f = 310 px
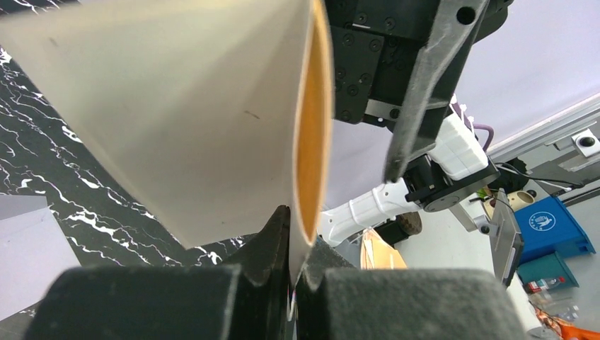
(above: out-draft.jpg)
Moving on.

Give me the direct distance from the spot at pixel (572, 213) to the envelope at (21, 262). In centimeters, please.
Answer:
342 cm
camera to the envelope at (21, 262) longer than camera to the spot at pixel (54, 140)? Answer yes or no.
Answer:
No
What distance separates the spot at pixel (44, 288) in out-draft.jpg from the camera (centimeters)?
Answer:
37 cm
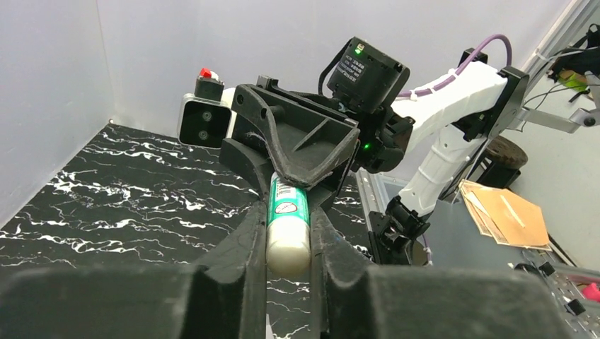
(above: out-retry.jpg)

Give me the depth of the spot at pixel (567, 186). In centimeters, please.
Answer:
227 cm
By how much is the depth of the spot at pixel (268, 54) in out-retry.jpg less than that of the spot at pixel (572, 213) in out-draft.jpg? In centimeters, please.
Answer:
177 cm
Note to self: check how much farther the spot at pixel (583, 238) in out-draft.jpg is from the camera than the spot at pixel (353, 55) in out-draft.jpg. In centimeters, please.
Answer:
186 cm
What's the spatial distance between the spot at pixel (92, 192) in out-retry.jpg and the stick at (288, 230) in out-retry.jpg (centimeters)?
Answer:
65 cm
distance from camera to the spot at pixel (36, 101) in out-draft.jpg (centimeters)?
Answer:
47 cm
